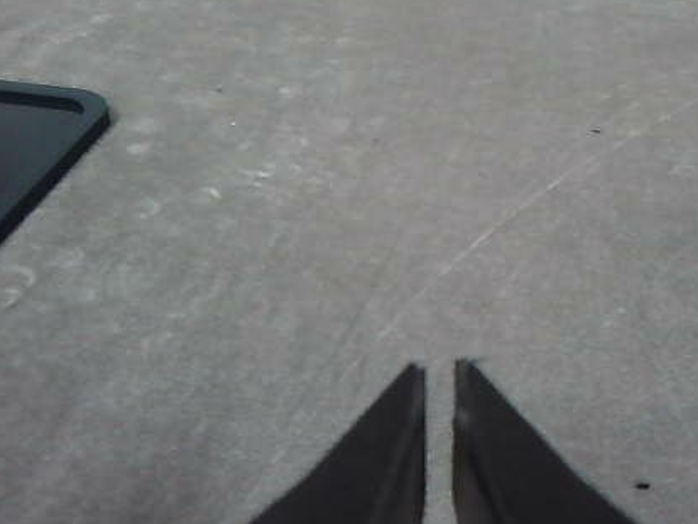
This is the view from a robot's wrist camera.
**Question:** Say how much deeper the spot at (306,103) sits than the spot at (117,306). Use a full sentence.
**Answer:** Relative to the camera, the spot at (306,103) is deeper than the spot at (117,306) by 14.0 centimeters.

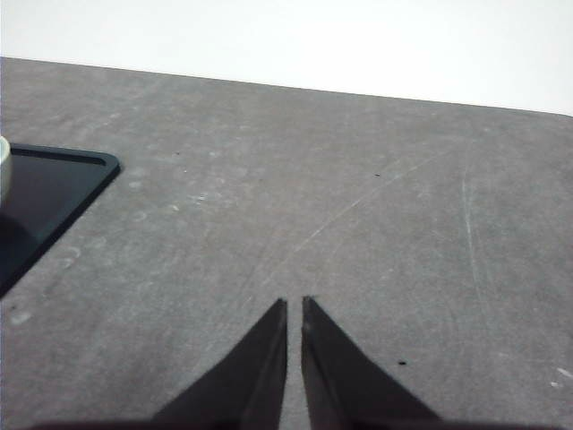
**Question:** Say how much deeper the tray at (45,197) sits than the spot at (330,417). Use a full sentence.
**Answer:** Relative to the camera, the tray at (45,197) is deeper than the spot at (330,417) by 28.2 centimeters.

